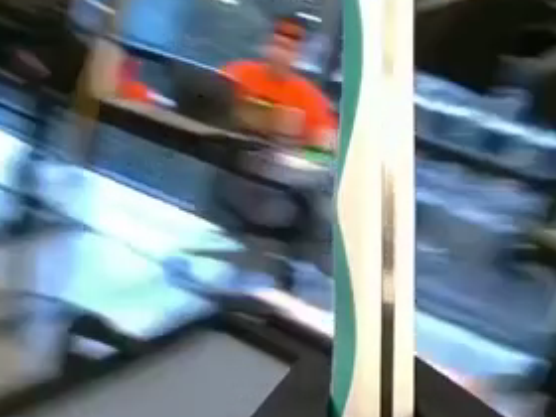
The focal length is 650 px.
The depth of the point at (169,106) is 253.4cm.
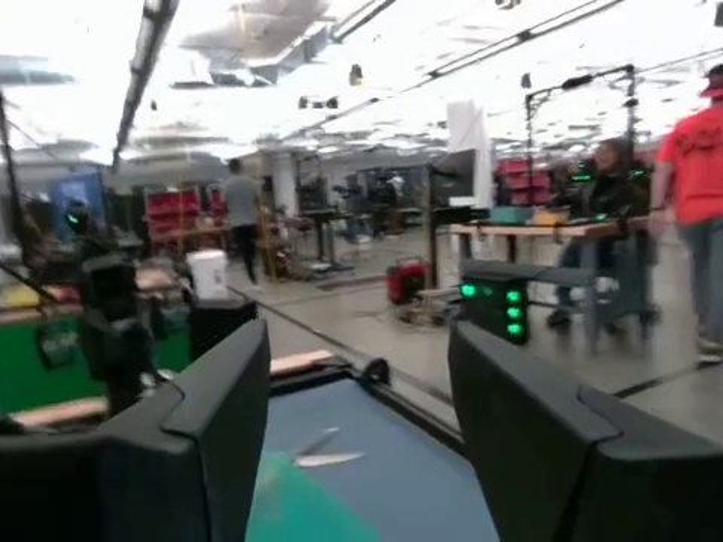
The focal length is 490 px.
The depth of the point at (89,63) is 441.8cm.
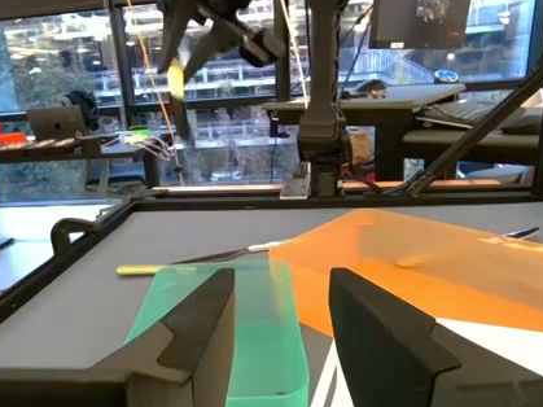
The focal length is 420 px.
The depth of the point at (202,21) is 42.8cm.
